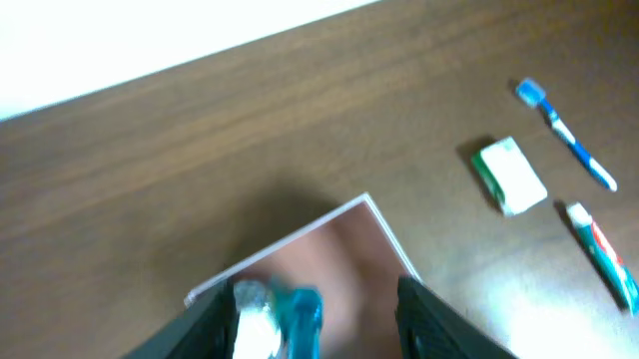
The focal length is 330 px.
Determine the distance from the spot at (518, 273) to the spot at (578, 57). (Unit: centimetres) A rough figure will do. Leave out the unit.
Answer:
35
Depth estimate for the spot at (310, 236), please. (Unit: centimetres) A rough figure will do. Leave out the unit.
Answer:
40
What distance separates the spot at (545, 230) from the camera in centimetres? A rough figure will do. Leave out the unit.
Answer:
42
Which one is less deep in the scene, the spot at (326, 174) or the spot at (578, 57)?
Answer:
spot at (326, 174)
